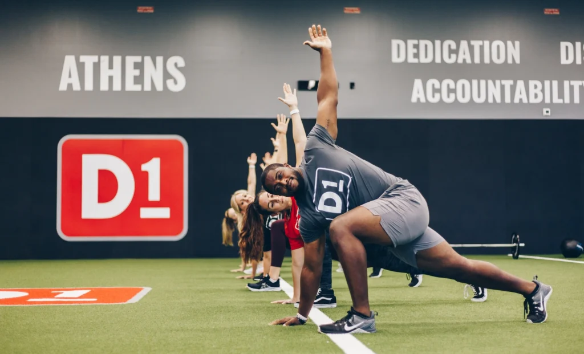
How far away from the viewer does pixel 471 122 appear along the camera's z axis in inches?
481

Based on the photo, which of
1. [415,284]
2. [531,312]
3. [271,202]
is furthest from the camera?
[415,284]

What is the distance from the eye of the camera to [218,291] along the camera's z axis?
606 cm

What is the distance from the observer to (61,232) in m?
11.6

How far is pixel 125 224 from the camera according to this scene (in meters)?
11.6

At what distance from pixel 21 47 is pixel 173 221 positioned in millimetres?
4473

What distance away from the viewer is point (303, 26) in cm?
1222

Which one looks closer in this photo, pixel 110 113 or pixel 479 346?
pixel 479 346

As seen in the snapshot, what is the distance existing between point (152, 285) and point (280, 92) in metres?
6.14

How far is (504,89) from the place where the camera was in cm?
1232

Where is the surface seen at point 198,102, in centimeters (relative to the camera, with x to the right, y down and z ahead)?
(-182, -145, 1195)

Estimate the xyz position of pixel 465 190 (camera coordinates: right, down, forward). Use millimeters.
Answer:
(3452, 262, 12195)

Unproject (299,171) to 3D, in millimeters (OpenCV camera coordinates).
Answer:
(45, -33, 3578)

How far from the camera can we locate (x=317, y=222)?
3576 mm

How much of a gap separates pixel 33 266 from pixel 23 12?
5.19 m

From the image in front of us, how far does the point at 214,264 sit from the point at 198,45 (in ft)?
14.9

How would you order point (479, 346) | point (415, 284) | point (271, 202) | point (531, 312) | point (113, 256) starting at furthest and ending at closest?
point (113, 256)
point (415, 284)
point (271, 202)
point (531, 312)
point (479, 346)

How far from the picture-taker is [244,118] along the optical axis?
1196cm

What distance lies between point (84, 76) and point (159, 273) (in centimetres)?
519

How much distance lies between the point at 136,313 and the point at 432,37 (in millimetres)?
9589

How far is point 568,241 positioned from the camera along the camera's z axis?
35.2ft

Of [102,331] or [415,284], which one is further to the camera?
[415,284]
